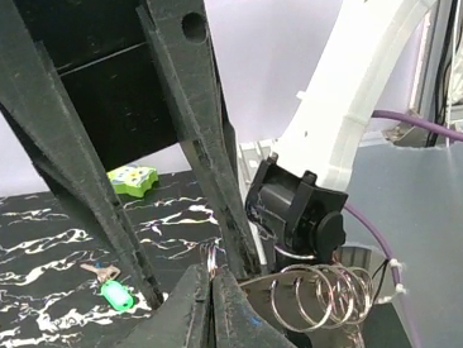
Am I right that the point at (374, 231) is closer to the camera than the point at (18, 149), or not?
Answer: yes
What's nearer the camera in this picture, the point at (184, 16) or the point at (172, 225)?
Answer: the point at (184, 16)
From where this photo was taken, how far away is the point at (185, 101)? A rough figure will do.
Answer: ~159 mm
